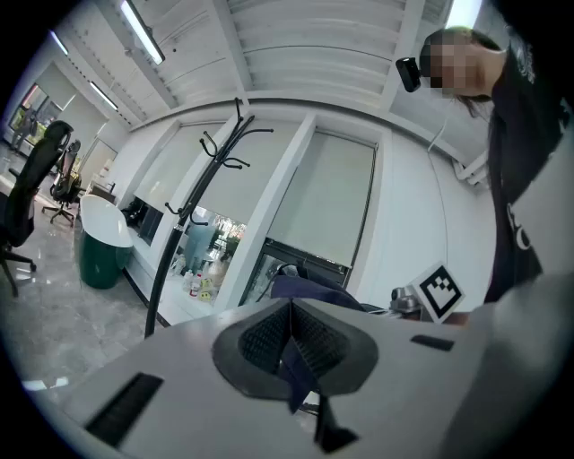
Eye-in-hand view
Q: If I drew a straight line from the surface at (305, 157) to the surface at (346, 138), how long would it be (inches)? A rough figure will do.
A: My estimate is 24 in.
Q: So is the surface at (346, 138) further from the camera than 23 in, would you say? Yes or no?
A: Yes
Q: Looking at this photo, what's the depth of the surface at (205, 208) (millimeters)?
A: The surface at (205, 208) sits about 1224 mm away.
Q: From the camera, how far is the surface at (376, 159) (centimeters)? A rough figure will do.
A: Maybe 127 cm.
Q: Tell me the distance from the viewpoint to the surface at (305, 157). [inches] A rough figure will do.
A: 53 in from the camera.
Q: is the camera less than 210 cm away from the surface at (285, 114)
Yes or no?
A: Yes
